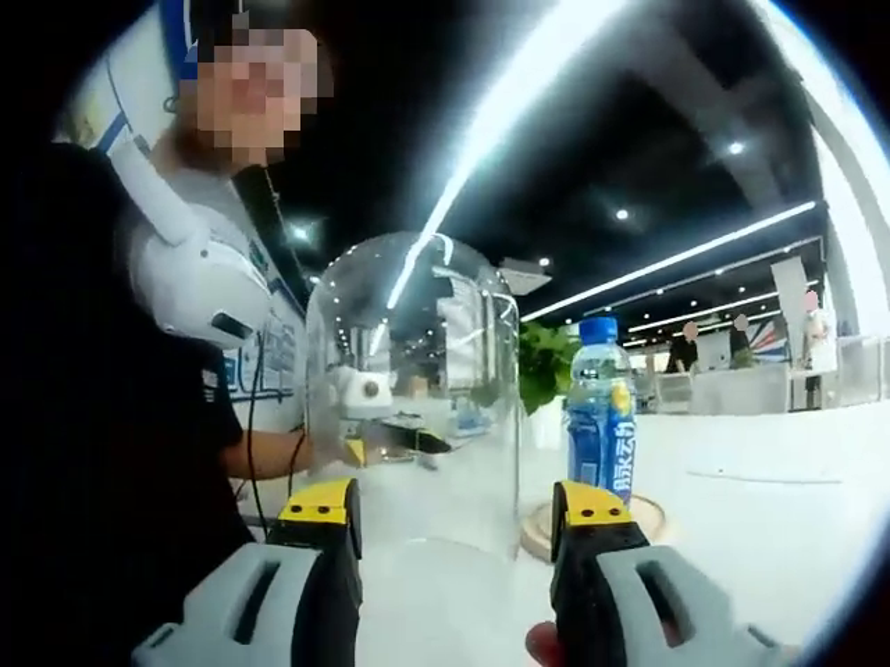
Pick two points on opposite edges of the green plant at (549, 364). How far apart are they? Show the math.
Actual size: about 17.8 cm
Edges: (549, 327), (549, 402)
Size in pixels = 402 - 327 = 75 px
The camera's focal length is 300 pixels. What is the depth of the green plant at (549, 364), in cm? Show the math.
Depth = focal length * actual size / size in pixels = 300 * 17.8 / 75 = 71.2 cm
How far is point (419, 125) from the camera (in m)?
1.846
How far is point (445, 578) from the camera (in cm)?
18.1
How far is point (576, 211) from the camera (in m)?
2.803
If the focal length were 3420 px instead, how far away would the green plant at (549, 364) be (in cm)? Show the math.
Depth = focal length * actual size / size in pixels = 3420 * 17.8 / 75 = 811.7 cm
